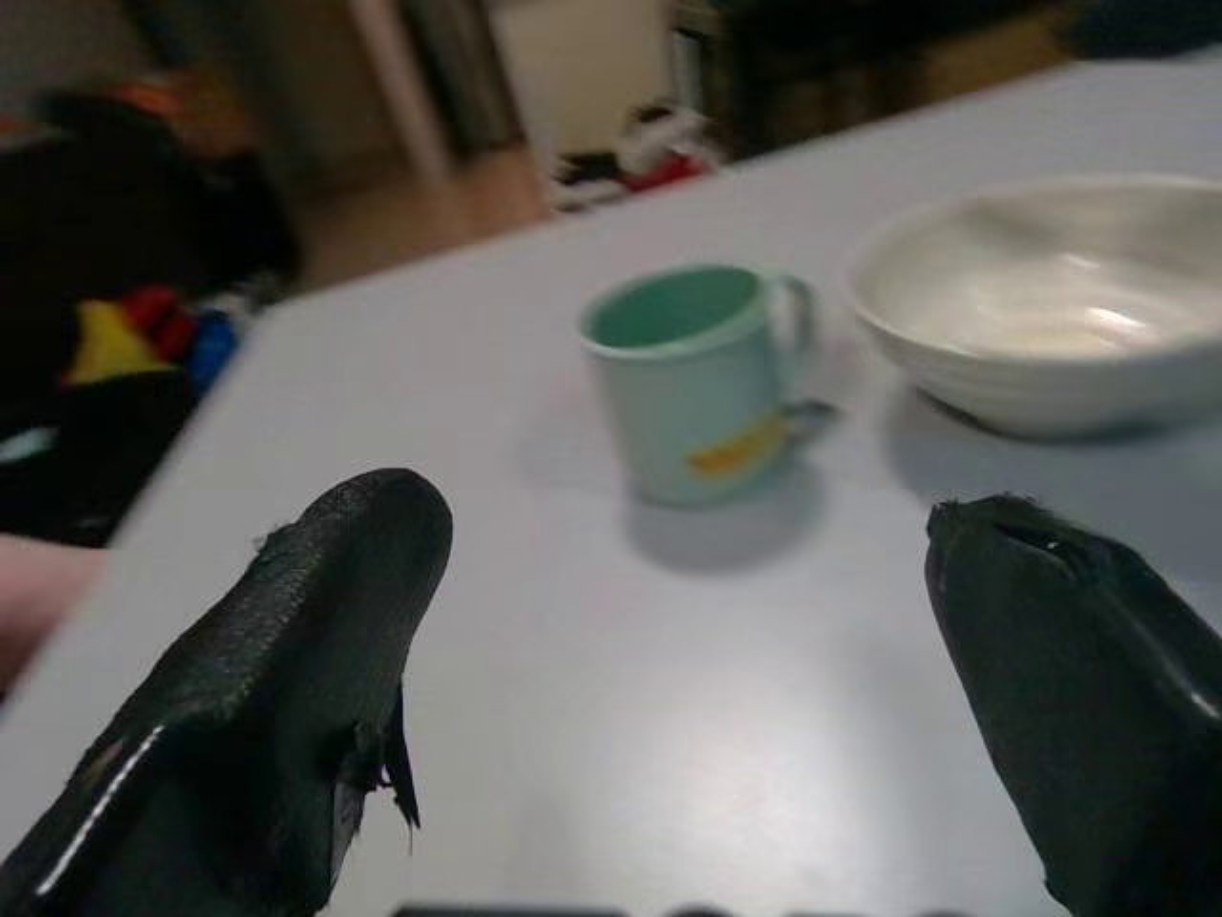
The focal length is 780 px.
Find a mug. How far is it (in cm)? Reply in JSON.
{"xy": [694, 363], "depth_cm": 29.1}
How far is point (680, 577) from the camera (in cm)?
30.4
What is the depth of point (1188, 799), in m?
0.059
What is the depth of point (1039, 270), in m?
0.360
